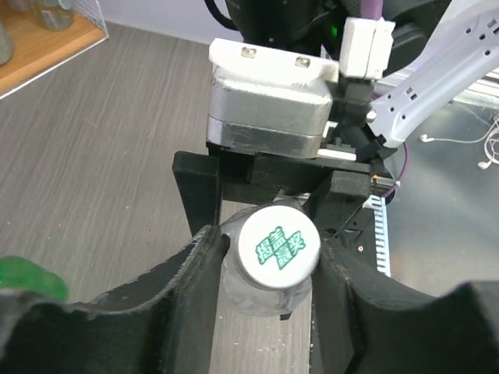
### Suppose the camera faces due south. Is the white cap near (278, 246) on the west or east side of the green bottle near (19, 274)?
west

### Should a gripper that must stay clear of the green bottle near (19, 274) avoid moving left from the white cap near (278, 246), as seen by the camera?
yes

